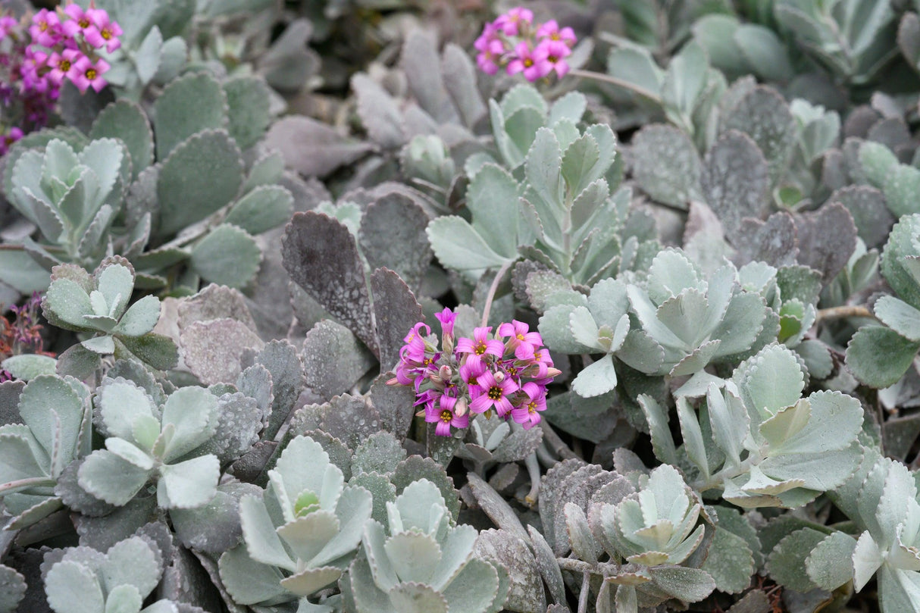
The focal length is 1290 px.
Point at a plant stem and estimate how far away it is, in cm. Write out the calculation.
Location: (616, 82)
Opposite edges: (570, 70), (661, 98)
Span in pixels = √((661 - 570)² + (98 - 70)²) = 95 px
True span ≈ 4.4 cm
Depth = focal length × true span / span in pixels = 1290 × 4.4 / 95 = 59.7 cm
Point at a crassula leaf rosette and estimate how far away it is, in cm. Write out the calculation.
Location: (764, 434)
Opposite edges: (652, 431), (855, 438)
Span in pixels = √((855 - 652)² + (438 - 431)²) = 203 px
True span ≈ 6.6 cm
Depth = focal length × true span / span in pixels = 1290 × 6.6 / 203 = 41.9 cm
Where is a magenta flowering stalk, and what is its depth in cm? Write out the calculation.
Location: (476, 373)
Opposite edges: (396, 369), (558, 373)
Span in pixels = √((558 - 396)² + (373 - 369)²) = 162 px
True span ≈ 5.3 cm
Depth = focal length × true span / span in pixels = 1290 × 5.3 / 162 = 42.2 cm
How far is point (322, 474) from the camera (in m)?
0.398
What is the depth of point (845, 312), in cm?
49.6
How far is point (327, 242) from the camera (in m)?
0.461
